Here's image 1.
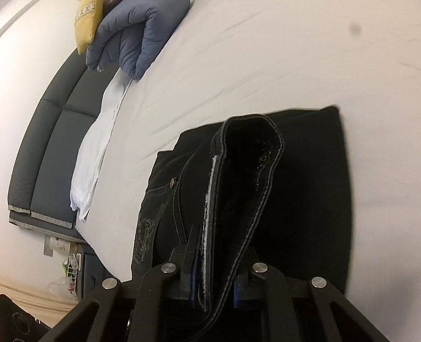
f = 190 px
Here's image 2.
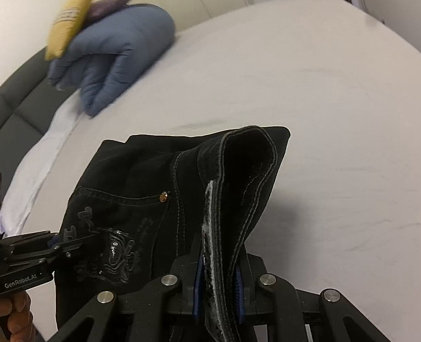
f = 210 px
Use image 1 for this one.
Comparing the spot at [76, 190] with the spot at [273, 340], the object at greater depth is the spot at [76, 190].
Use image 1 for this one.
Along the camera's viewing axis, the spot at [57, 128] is 1390 mm out.
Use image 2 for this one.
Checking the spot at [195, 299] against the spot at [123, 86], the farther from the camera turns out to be the spot at [123, 86].
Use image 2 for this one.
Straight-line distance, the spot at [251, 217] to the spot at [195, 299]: 55 mm.
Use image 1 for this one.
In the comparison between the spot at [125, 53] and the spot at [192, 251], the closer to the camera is the spot at [192, 251].
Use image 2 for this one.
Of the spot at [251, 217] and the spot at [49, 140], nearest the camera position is the spot at [251, 217].
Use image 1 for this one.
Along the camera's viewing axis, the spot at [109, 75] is 1702 mm out.
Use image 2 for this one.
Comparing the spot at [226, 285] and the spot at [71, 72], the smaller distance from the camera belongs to the spot at [226, 285].
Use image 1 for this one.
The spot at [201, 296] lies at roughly 74 mm from the camera.
